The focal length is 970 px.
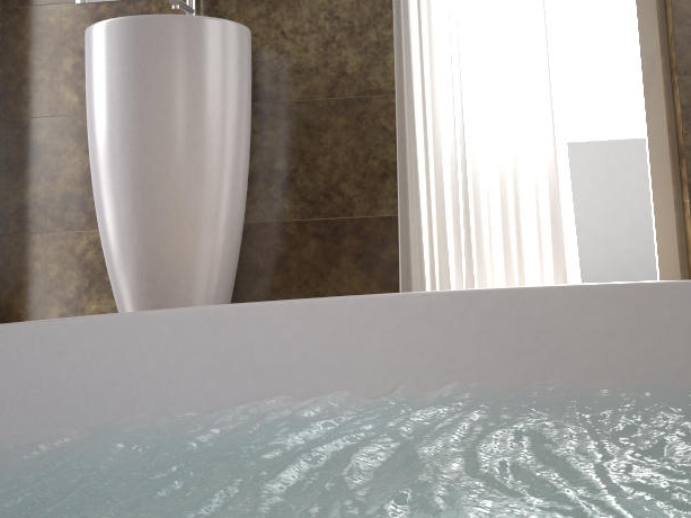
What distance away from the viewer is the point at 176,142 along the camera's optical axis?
2.55m

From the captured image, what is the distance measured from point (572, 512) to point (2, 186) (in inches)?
105

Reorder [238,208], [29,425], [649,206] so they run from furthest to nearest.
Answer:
[649,206], [238,208], [29,425]

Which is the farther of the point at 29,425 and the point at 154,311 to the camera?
the point at 154,311

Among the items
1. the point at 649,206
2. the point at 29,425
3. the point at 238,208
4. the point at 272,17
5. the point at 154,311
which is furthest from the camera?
the point at 649,206

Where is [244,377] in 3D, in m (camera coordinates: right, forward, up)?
(-0.13, 1.35, -0.15)

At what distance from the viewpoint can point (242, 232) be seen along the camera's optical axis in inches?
116

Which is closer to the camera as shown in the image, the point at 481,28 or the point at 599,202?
the point at 481,28

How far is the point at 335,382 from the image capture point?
139 centimetres

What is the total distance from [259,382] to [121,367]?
0.18 meters

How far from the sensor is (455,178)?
2.78 metres

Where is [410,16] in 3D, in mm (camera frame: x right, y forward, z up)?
(192, 2830, 719)

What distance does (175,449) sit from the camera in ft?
3.50

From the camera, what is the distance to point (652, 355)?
138 cm

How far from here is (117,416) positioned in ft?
4.13

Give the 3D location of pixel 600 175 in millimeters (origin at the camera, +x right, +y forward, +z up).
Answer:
(1388, 5246, 451)

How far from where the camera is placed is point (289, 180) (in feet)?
9.59

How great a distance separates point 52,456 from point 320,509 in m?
0.38

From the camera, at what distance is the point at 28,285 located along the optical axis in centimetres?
308

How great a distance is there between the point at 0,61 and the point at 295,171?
102 cm

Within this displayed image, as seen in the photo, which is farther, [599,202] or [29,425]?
[599,202]

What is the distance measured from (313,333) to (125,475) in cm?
48

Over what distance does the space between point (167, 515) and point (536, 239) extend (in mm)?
2073
